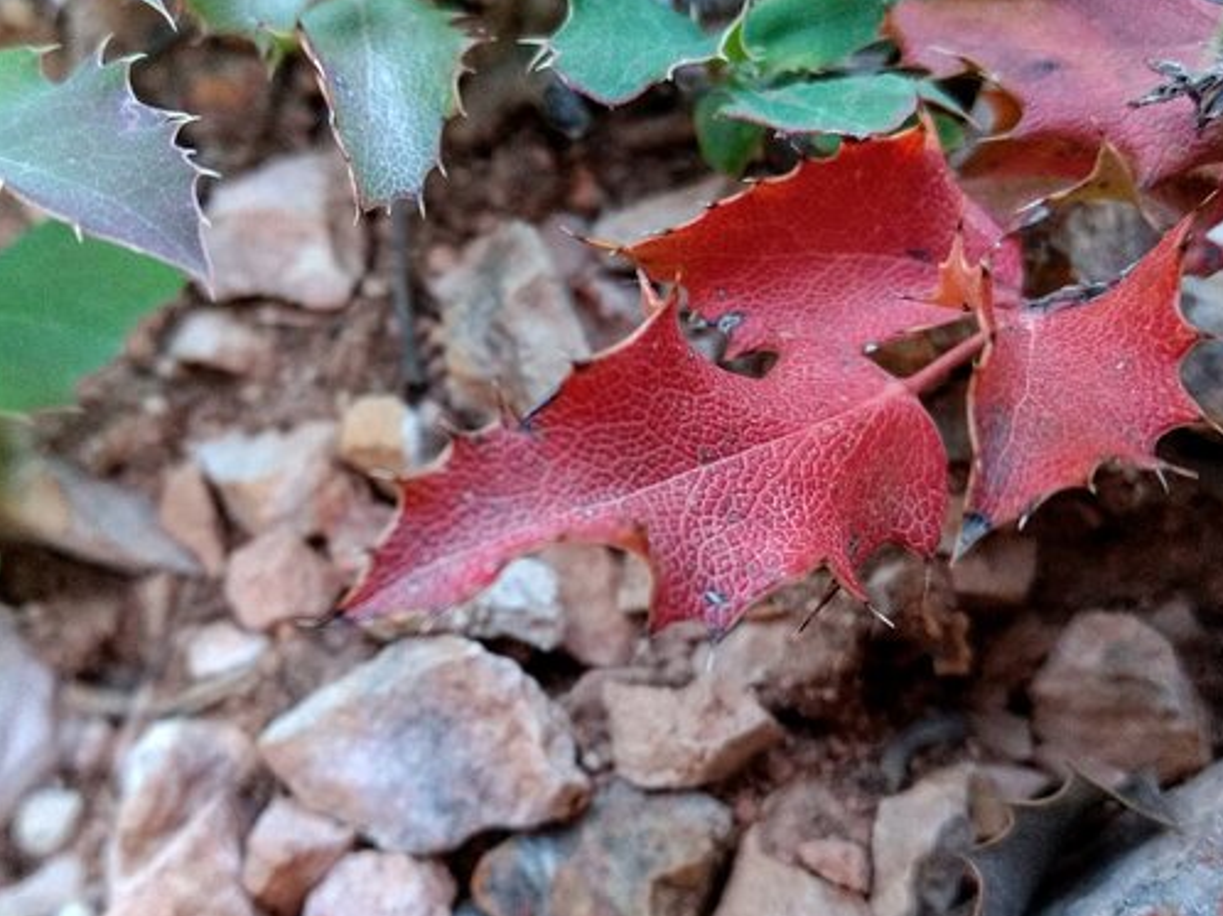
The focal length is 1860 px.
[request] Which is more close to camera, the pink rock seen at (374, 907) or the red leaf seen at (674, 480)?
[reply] red leaf
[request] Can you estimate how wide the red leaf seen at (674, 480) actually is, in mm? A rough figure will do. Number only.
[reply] 24
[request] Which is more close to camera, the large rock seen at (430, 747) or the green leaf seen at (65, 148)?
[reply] green leaf
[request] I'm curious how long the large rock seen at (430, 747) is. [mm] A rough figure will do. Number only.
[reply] 31
